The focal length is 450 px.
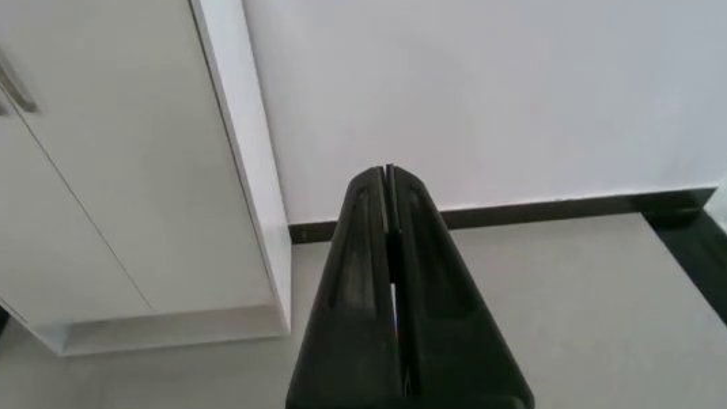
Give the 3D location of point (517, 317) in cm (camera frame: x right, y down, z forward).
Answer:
(39.1, 28.9, 113.8)

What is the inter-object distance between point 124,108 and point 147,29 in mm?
142

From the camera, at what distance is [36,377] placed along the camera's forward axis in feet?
3.314

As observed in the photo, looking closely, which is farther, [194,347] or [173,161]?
[194,347]

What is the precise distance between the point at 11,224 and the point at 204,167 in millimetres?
417

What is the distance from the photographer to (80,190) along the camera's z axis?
78.6 centimetres

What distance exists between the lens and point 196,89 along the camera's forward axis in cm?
65.9

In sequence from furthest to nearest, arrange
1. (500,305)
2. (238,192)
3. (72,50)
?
(500,305), (238,192), (72,50)

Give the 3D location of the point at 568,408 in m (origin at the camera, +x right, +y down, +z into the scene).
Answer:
(0.467, 0.466, 1.012)

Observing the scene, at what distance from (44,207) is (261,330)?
54.7cm

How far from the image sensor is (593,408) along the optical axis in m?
1.014

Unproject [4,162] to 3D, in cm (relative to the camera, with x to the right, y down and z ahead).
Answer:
(-59.6, -7.0, 71.4)

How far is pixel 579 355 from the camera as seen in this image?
42.83 inches

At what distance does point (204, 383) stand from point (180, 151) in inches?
23.28

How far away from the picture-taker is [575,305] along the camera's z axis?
3.816 ft

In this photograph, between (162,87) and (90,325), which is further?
(90,325)

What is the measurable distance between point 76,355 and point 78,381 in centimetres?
6.5

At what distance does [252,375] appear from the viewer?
1.038 m

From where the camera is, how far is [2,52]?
0.565 meters

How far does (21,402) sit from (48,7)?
91.2 centimetres

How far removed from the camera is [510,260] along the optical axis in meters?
1.234

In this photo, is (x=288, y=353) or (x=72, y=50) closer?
(x=72, y=50)

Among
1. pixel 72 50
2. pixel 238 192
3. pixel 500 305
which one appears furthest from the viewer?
pixel 500 305
